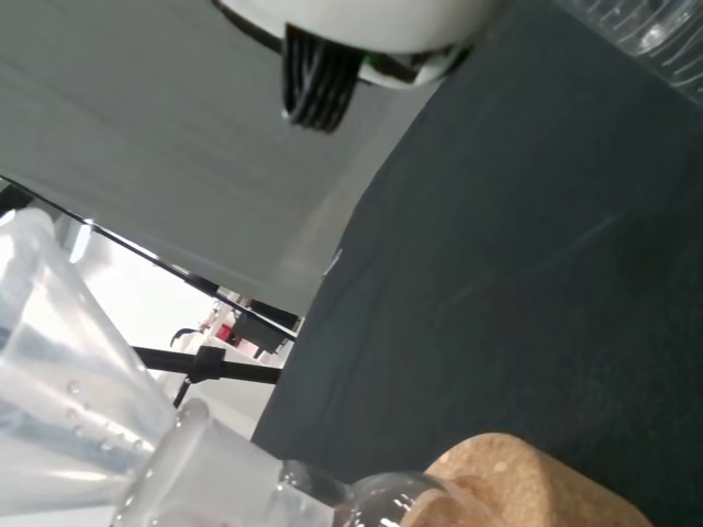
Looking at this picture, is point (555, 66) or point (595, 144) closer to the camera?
point (595, 144)

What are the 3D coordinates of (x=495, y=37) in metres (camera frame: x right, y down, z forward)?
(0.130, -0.209, 0.621)

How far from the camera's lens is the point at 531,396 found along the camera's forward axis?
20.6cm

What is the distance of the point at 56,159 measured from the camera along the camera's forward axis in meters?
1.952

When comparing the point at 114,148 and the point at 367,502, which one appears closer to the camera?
the point at 367,502

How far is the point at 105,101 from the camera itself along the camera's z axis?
1.753 m

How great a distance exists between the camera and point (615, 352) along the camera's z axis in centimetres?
17.8

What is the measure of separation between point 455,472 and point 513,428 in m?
0.059

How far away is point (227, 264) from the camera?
2.097 meters

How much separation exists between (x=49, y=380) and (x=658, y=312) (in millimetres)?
140

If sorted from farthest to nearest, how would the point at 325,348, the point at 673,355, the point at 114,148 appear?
1. the point at 114,148
2. the point at 325,348
3. the point at 673,355

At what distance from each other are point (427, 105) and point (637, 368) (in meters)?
0.660

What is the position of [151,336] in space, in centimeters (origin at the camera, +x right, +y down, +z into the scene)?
(-127.7, 45.4, 423.1)

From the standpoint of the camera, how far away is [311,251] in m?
1.975

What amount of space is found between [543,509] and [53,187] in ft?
7.060

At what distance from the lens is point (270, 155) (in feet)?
5.753

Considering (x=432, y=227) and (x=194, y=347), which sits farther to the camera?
(x=194, y=347)

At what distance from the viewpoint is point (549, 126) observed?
13.10 inches

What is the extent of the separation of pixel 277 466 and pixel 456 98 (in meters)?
0.552

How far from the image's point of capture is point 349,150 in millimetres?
1666

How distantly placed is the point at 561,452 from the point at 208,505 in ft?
0.323

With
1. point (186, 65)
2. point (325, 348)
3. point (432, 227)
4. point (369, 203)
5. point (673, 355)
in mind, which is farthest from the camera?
point (186, 65)

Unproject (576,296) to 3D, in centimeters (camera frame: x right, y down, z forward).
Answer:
(7.0, 1.0, 21.4)
